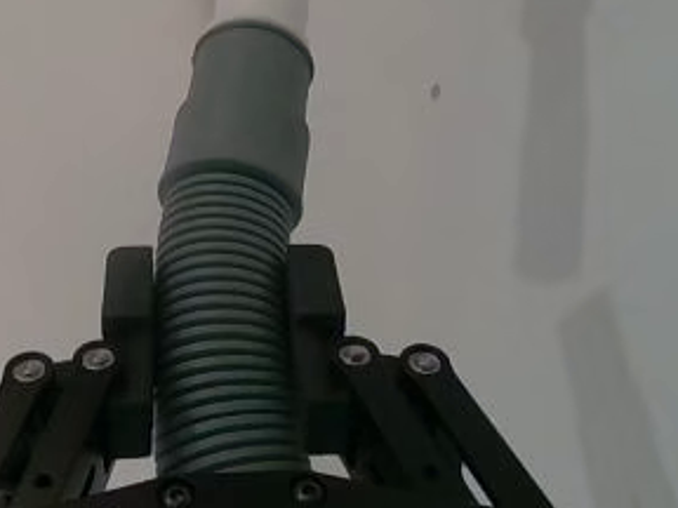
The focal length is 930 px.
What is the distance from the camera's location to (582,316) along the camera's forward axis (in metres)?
0.282

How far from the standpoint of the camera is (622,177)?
0.274 m

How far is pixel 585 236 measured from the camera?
28.4 centimetres

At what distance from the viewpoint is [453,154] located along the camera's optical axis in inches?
13.25

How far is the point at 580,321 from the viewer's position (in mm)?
282

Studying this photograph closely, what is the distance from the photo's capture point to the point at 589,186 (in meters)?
0.283

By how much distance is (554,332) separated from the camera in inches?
11.40

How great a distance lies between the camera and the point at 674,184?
260 mm

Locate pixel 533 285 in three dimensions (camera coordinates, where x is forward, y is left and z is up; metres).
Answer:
(0.300, -0.059, -0.009)

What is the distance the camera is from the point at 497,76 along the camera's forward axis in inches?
12.60
